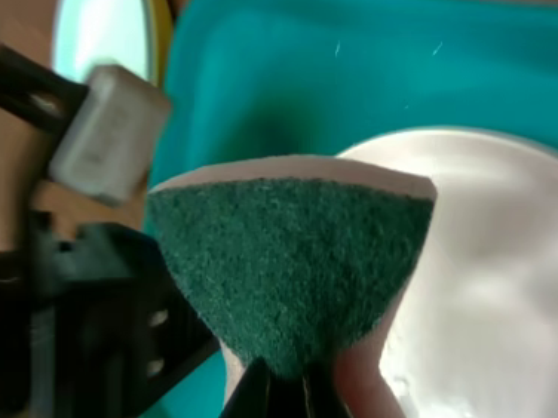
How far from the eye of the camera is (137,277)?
6.38 inches

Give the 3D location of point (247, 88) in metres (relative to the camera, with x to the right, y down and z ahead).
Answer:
(-0.017, -0.064, 0.254)

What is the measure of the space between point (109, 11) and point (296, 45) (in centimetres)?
22.3

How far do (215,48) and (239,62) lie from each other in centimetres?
2.5

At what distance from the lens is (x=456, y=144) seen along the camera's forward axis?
165 millimetres

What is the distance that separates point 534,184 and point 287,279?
105mm

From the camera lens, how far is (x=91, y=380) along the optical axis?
153 mm

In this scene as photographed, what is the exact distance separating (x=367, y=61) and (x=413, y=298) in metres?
0.10

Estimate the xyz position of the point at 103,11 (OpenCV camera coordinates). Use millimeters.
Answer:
(-142, -160, 390)

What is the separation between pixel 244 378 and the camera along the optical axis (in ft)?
0.27

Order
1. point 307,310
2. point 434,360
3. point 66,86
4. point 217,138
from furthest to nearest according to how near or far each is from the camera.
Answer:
1. point 217,138
2. point 434,360
3. point 66,86
4. point 307,310

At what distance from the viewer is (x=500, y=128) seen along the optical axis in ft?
0.52

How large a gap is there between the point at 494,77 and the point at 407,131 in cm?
3.4

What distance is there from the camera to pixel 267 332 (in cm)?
8.4

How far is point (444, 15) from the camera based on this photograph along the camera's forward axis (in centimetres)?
17.2

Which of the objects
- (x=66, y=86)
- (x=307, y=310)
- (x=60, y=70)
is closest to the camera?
(x=307, y=310)

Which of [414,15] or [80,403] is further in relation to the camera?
[414,15]

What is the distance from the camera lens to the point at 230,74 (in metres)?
0.27

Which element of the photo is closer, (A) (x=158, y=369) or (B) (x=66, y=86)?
(B) (x=66, y=86)

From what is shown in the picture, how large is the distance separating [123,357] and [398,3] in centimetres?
16.5

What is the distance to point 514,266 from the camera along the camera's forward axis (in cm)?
15.6

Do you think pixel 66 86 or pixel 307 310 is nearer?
pixel 307 310

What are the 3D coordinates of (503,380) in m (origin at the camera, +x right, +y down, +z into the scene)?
(0.076, 0.058, 0.160)
